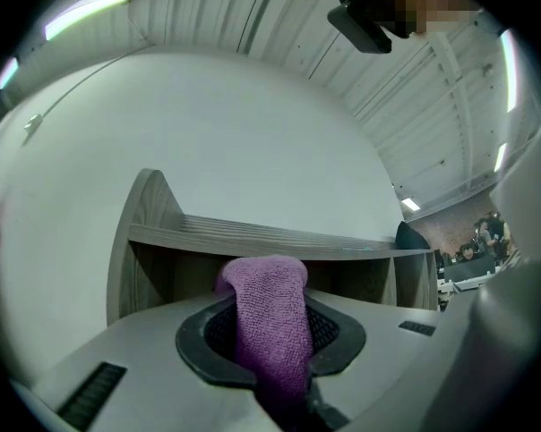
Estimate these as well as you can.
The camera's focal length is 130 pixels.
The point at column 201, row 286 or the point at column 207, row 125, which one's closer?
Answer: point at column 201, row 286
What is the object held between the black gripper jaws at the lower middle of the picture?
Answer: A purple cloth
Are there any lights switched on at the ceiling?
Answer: Yes, several bright lights are on at the ceiling.
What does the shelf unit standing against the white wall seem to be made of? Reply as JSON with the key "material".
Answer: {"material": "wood or wood-effect board"}
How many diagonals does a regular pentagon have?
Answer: A regular pentagon has five diagonals.
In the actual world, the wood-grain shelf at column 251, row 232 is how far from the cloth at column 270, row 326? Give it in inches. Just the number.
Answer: 6.3
